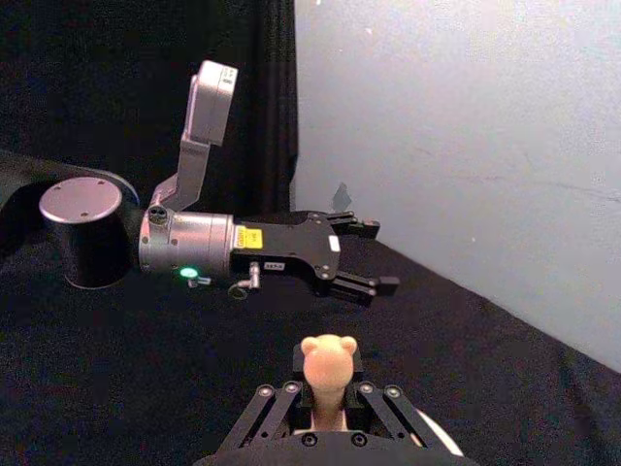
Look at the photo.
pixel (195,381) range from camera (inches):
14.6
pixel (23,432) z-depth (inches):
12.1
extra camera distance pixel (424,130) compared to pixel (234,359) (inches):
8.0
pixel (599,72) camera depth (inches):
15.4
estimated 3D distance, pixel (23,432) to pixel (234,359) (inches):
7.2
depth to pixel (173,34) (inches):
32.8
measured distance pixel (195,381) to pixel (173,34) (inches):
30.1
